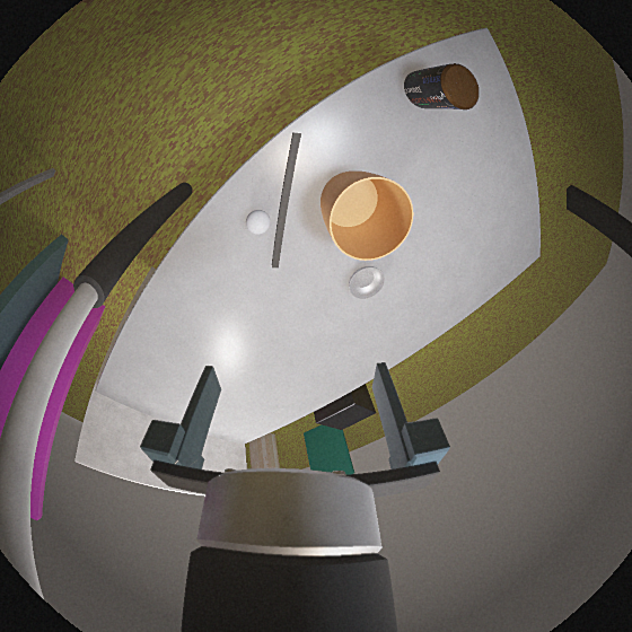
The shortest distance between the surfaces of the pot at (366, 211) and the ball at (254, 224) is 3.3 inches.
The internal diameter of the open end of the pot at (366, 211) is 4.9 inches.
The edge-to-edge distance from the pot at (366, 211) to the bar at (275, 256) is 2.0 inches.
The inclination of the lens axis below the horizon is 46 deg.
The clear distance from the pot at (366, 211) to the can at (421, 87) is 6.1 inches.
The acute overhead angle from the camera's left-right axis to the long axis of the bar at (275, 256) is 78 deg.
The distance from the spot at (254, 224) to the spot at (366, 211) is 8.0 inches.
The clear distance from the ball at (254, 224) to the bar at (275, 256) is 0.5 inches.
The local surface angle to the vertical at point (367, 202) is 90 deg.
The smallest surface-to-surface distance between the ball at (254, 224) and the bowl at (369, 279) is 7.7 inches.
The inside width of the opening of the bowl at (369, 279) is 3.1 inches.
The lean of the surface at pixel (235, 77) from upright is 90 deg.
